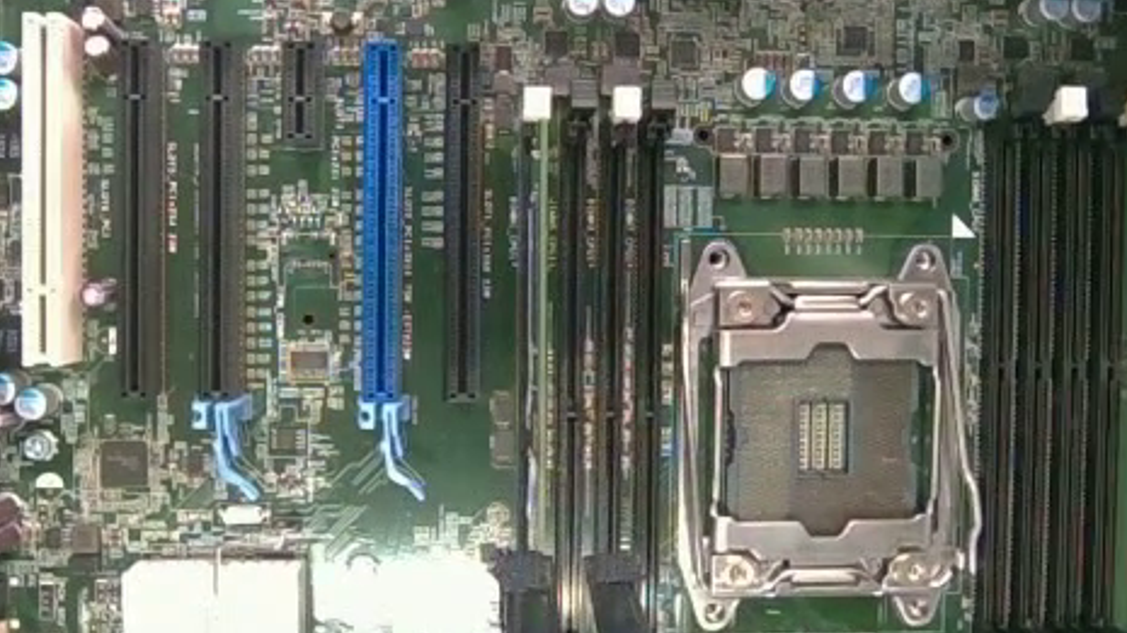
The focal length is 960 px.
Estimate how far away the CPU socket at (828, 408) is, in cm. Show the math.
Real size ~ 8.2 cm
Edge pixels: (828, 280), (828, 592)
Size in the image = 592 - 280 = 312 px
Distance = focal length * real size / size in the image = 960 * 8.2 / 312 = 25.2 cm
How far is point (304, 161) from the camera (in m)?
0.246
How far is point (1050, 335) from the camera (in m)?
0.256
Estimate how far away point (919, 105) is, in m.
0.254
